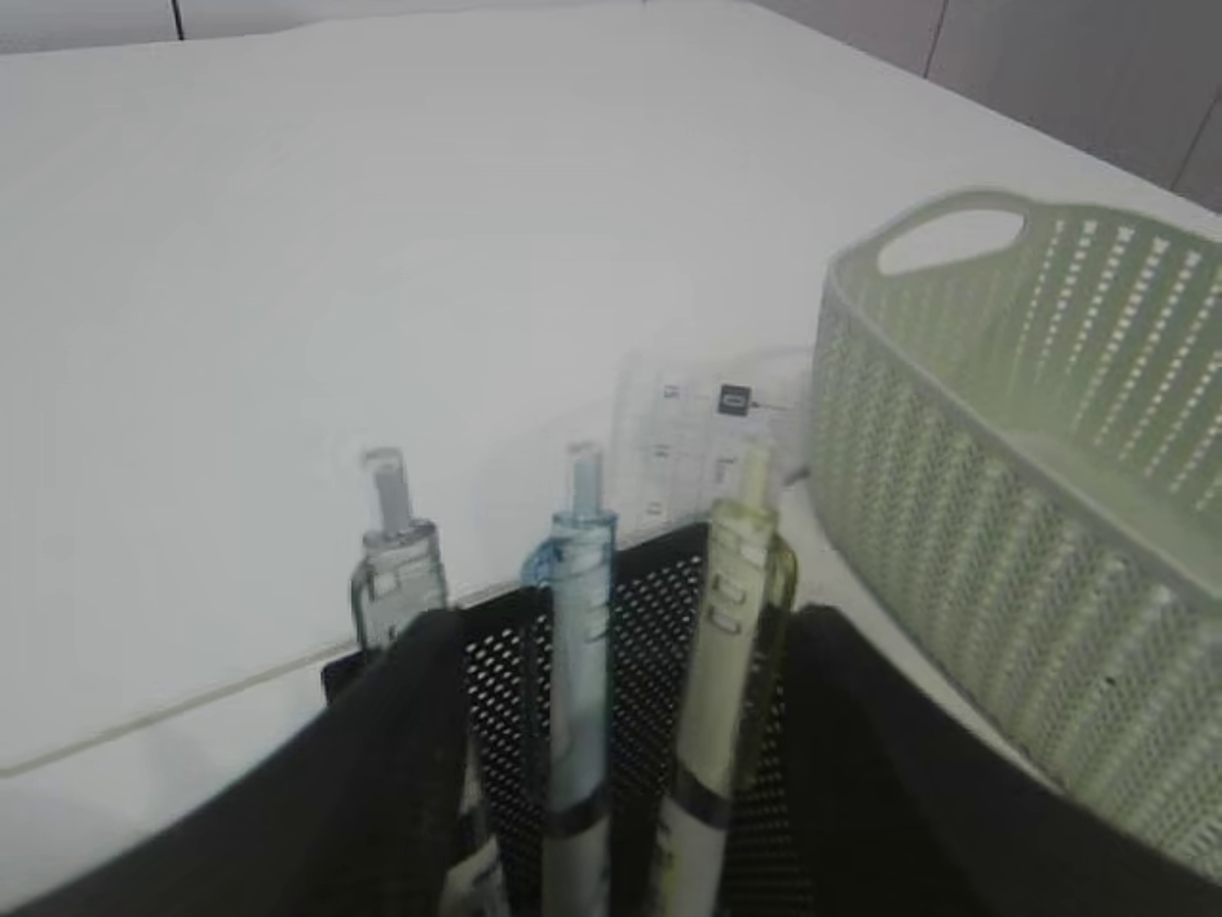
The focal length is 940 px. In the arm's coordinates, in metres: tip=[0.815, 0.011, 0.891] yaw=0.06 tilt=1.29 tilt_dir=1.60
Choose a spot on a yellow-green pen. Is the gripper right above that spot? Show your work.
Yellow-green pen: at (739, 595)
Going straight down, the gripper lands at: (587, 895)
Error right in the picture ~ 0.020 m
Error up in the picture ~ 0.025 m
Picture right, in the arm's axes = (cos(yaw), sin(yaw)) = (cos(0.06), sin(0.06)) = (0.998, 0.060)
Picture up, in the arm's axes = (-sin(yaw), cos(yaw)) = (-0.060, 0.998)
Move = error right * picture right + error up * picture up = 0.020 * (0.998, 0.060) + 0.025 * (-0.060, 0.998) = (0.018, 0.026) m
Target = tip + move = (0.815, 0.011) + (0.018, 0.026) = (0.833, 0.037) m
Distance to move = sqrt(0.018**2 + 0.026**2) = 0.032 m
Lined up (within 0.02 m)? 0.032 >= 0.02, so no
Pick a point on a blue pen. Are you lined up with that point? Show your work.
Blue pen: at (579, 629)
Going straight down, the gripper lands at: (587, 895)
Error right in the picture ~ -0.005 m
Error up in the picture ~ 0.024 m
Picture right, in the arm's axes = (cos(yaw), sin(yaw)) = (cos(0.06), sin(0.06)) = (0.998, 0.060)
Picture up, in the arm's axes = (-sin(yaw), cos(yaw)) = (-0.060, 0.998)
Move = error right * picture right + error up * picture up = -0.005 * (0.998, 0.060) + 0.024 * (-0.060, 0.998) = (-0.006, 0.024) m
Target = tip + move = (0.815, 0.011) + (-0.006, 0.024) = (0.809, 0.035) m
Distance to move = sqrt((-0.006)**2 + 0.024**2) = 0.025 m
Lined up (within 0.02 m)? 0.025 >= 0.02, so no
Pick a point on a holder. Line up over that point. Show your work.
Holder: at (657, 610)
Going straight down, the gripper lands at: (587, 895)
Error right in the picture ~ 0.009 m
Error up in the picture ~ 0.038 m
Picture right, in the arm's axes = (cos(yaw), sin(yaw)) = (cos(0.06), sin(0.06)) = (0.998, 0.060)
Picture up, in the arm's axes = (-sin(yaw), cos(yaw)) = (-0.060, 0.998)
Move = error right * picture right + error up * picture up = 0.009 * (0.998, 0.060) + 0.038 * (-0.060, 0.998) = (0.007, 0.038) m
Target = tip + move = (0.815, 0.011) + (0.007, 0.038) = (0.822, 0.049) m
Distance to move = sqrt(0.007**2 + 0.038**2) = 0.039 m
Lined up to begin with (within 0.02 m)? 0.039 >= 0.02, so no
